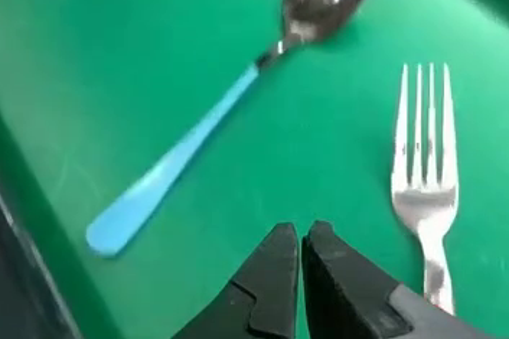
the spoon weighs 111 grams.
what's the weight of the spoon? 111 grams
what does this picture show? a gripper is over a green surface with a blue-handled spoon and a silver fork lying on it.
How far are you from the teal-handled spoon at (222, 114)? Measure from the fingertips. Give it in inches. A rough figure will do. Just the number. 6
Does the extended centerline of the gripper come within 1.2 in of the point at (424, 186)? No.
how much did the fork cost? i can't tell its price from the photo.
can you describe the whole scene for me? a blue-handled spoon lies diagonally on a green surface, with its metal bowl cut off at the top of the view. a metal fork lies on the right with its tines pointing up. dark gripper fingers come in from the bottom, and there's something dark along the left edge.
